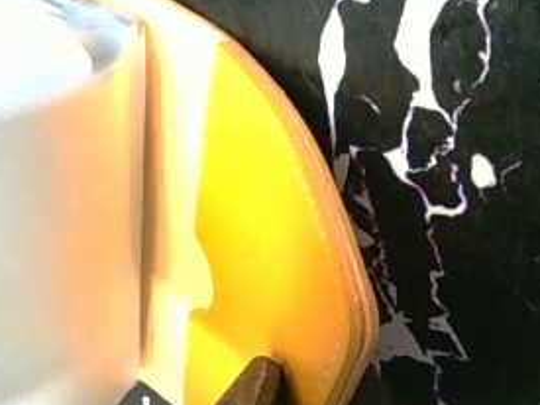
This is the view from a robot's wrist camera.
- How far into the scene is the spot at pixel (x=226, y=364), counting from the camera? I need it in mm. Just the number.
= 162
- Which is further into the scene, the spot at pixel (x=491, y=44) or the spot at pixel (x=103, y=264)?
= spot at pixel (x=103, y=264)
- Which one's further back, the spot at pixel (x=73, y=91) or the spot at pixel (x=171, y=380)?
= spot at pixel (x=171, y=380)
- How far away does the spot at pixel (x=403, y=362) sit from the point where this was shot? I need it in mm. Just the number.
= 138
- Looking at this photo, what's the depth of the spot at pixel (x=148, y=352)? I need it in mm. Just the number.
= 189
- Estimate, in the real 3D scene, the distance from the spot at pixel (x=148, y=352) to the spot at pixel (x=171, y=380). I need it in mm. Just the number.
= 8
